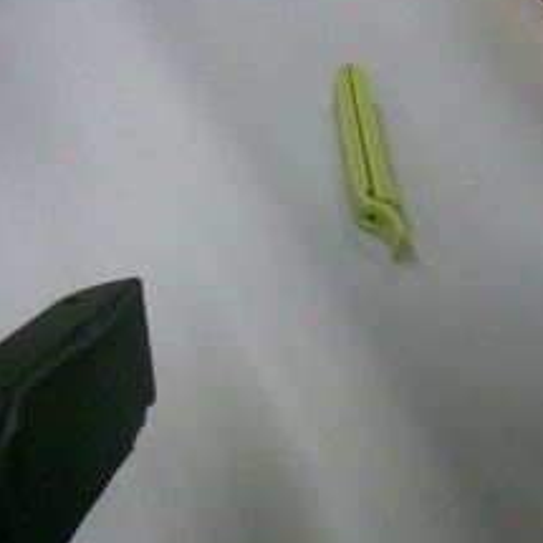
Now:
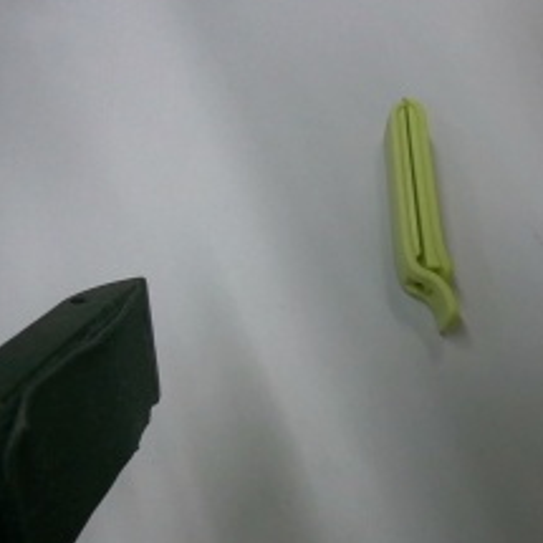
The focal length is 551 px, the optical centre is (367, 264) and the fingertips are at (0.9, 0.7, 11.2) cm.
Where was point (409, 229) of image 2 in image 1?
[359, 169]
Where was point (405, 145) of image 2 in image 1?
[350, 101]
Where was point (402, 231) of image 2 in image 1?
[353, 171]
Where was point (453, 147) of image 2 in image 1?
[396, 107]
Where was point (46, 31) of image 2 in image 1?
[15, 30]
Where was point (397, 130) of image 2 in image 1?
[342, 89]
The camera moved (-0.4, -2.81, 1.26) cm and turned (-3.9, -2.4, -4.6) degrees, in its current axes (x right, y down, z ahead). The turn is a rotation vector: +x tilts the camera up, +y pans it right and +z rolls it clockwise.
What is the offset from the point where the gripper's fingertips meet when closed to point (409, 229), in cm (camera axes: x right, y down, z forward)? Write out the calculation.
Same point in image 1: (359, 169)
Lens distortion: small
Without the rotation = (359, 169) rotated by (3.9, 2.4, 4.6) degrees = (391, 130)
Shift in y = 130 - 229 = -99 px
Pixels from centre = 130 - 264 = -134 px
Depth = (focal length * move down - pixels from centre * move ahead) / shift = (551 * (-2.81) - (-134) * 1.26) / (-99) = (-1548.31 - (-168.84)) / (-99) = -1379.47 / (-99) = 13.9 cm
Right of the camera = (x - centre x) * depth / focal length = (409 - 367) * 13.9 / 551 = 1.1 cm
Down from the camera = (y - centre y) * depth / focal length = (229 - 264) * 13.9 / 551 = -0.9 cm
Offset = (right, down, depth) - fingertips = (1.1, -0.9, 13.9) - (0.9, 0.7, 11.2) = (0.2, -1.6, 2.7) cm
Between the fingers? no
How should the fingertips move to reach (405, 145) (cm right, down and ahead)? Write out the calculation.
Same point in image 1: (350, 101)
Lens distortion: small
Without the rotation = (350, 101) rotated by (3.9, 2.4, 4.6) degrees = (388, 59)
Shift in y = 59 - 145 = -86 px
Pixels from centre = 59 - 264 = -205 px
Depth = (focal length * move down - pixels from centre * move ahead) / shift = (551 * (-2.81) - (-205) * 1.26) / (-86) = (-1548.31 - (-258.3)) / (-86) = -1290.01 / (-86) = 15.0 cm
Right of the camera = (x - centre x) * depth / focal length = (405 - 367) * 15.0 / 551 = 1.0 cm
Down from the camera = (y - centre y) * depth / focal length = (145 - 264) * 15.0 / 551 = -3.2 cm
Offset = (right, down, depth) - fingertips = (1.0, -3.2, 15.0) - (0.9, 0.7, 11.2) = (0.1, -3.9, 3.8) cm
Between the fingers? no
